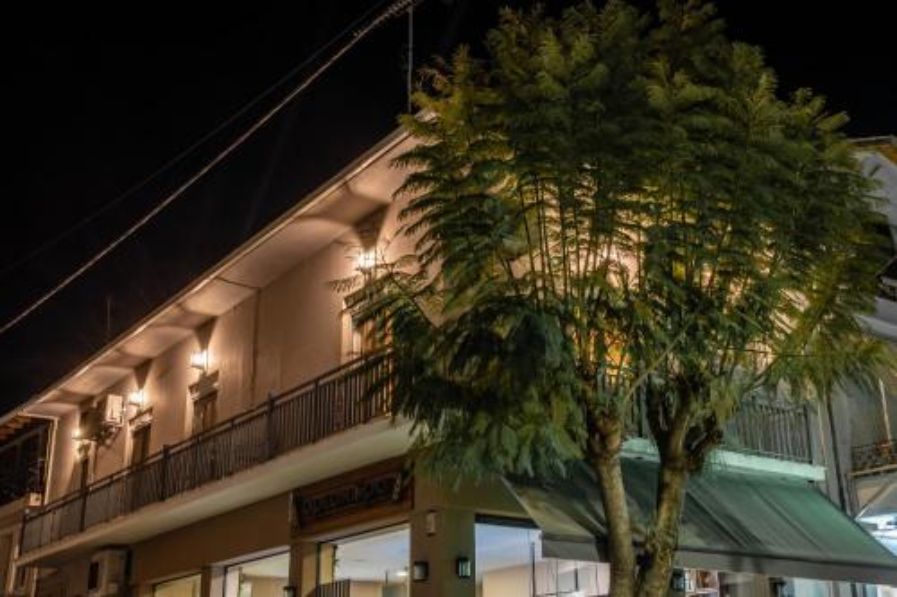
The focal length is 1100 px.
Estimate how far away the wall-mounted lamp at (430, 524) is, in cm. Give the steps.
Opposite edges: (430, 509), (430, 536)
Actual size ~ 33.9 cm
Size in the image = 536 - 509 = 27 px
Depth = focal length * actual size / size in the image = 1100 * 33.9 / 27 = 1381.1 cm
